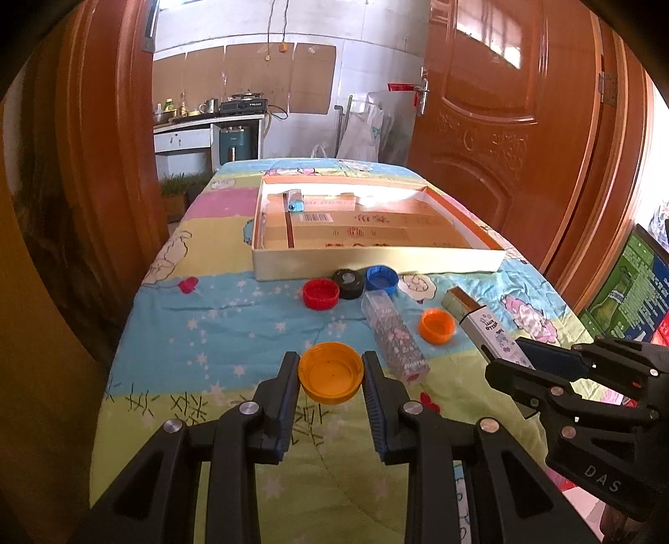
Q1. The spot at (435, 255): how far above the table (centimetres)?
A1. 2.6

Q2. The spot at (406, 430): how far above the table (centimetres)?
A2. 7.0

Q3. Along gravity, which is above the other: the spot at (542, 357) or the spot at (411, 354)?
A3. spot at (542, 357)

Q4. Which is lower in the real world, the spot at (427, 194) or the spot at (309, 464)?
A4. spot at (309, 464)

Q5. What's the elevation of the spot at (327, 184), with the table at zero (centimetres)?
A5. 1.9

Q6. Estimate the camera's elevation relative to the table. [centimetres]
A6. 14.9

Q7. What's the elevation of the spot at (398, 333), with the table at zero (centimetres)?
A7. 1.6

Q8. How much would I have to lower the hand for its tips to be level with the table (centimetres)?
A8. 3.7

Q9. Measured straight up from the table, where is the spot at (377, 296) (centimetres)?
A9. 1.5

